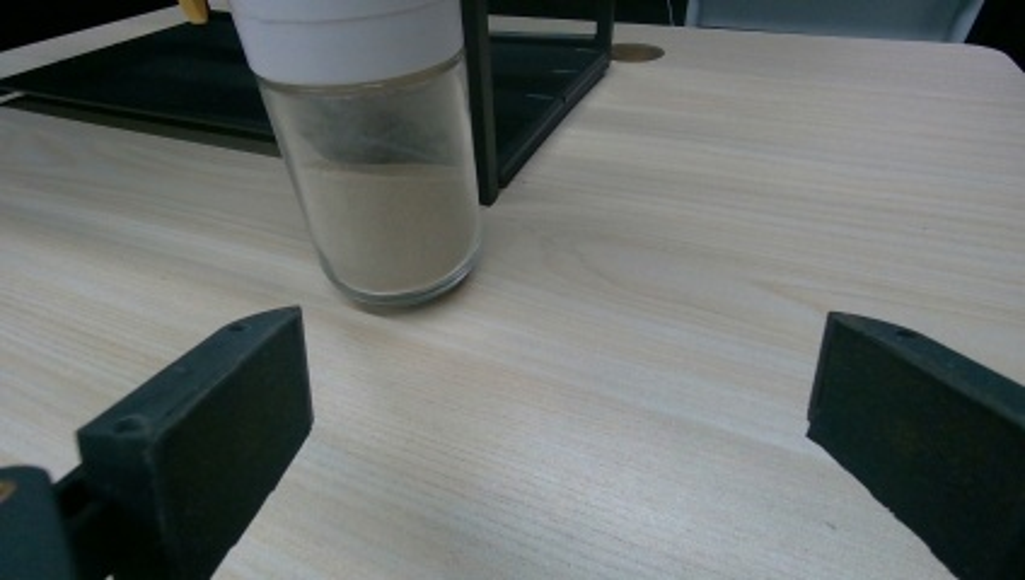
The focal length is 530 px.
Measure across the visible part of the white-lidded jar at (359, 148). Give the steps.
True span ≈ 5.9 cm
Opposite edges: (284, 156), (469, 137)
Span in the image = sqrt((469 - 284)^2 + (156 - 137)^2) = 186 px
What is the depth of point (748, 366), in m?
0.17
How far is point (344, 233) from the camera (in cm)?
17.7
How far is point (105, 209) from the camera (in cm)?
26.5
